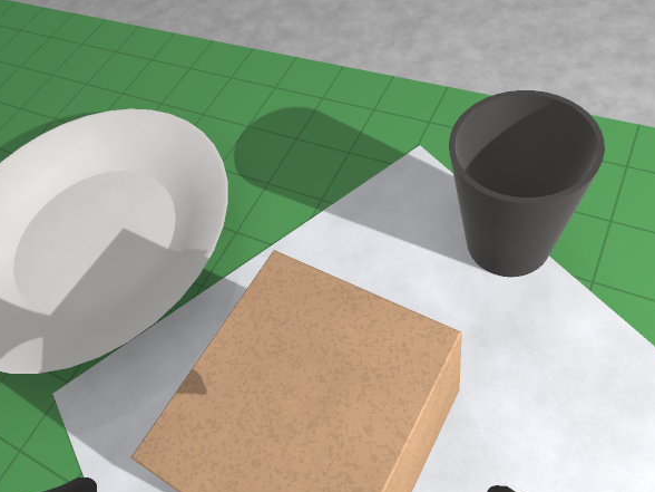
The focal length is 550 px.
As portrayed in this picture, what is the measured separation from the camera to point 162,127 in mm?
423

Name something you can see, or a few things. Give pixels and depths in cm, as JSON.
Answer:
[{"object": "cup", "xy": [521, 164], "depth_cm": 31.7}, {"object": "box", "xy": [308, 398], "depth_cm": 22.9}, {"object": "plate", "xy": [91, 237], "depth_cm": 39.9}]

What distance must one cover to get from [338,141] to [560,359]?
0.21 meters

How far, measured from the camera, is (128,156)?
0.43 meters

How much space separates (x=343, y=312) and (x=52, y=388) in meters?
0.21

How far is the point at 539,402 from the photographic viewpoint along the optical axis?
0.29 m

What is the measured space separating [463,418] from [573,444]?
53 mm

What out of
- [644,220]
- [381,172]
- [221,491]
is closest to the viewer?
[221,491]

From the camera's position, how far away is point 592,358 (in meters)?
0.29

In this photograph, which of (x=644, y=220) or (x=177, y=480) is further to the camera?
(x=644, y=220)

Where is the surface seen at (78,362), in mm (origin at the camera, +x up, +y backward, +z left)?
(-67, -324, 145)

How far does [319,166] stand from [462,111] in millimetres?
113

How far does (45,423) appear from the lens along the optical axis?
335 millimetres

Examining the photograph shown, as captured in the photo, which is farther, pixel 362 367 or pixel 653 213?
pixel 653 213

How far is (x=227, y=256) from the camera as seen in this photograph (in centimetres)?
37.5

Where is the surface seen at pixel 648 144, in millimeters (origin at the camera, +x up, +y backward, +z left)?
(66, -359, -209)

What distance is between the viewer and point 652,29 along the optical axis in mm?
1564

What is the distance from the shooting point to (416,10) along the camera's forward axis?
5.902 feet
